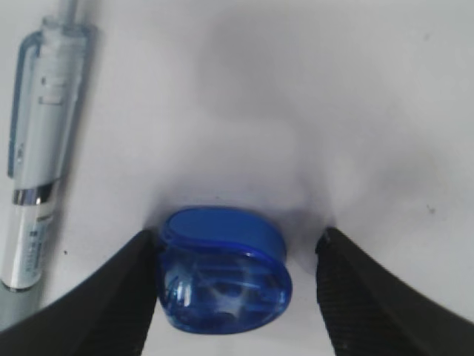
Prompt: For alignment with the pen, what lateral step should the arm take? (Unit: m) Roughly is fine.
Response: 0.05m to the left

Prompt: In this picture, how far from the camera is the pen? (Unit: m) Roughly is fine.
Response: 0.10m

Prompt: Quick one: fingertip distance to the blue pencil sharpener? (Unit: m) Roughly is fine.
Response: 0.02m

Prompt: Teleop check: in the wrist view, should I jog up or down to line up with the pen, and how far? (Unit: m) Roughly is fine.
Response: 0.03m up

